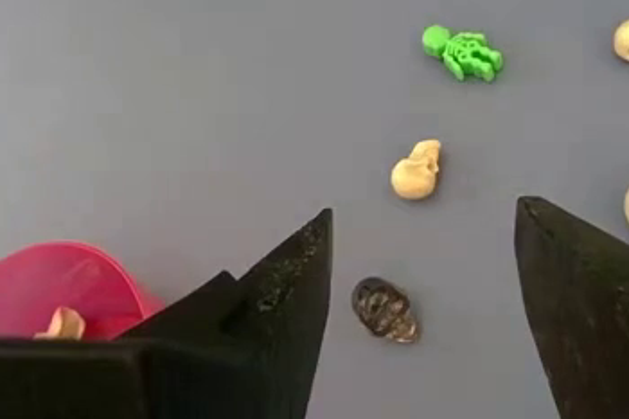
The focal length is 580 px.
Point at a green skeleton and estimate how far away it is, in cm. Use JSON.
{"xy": [469, 58], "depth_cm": 23.1}
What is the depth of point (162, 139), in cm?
28.2
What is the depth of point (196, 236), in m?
0.25
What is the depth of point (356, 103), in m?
0.25
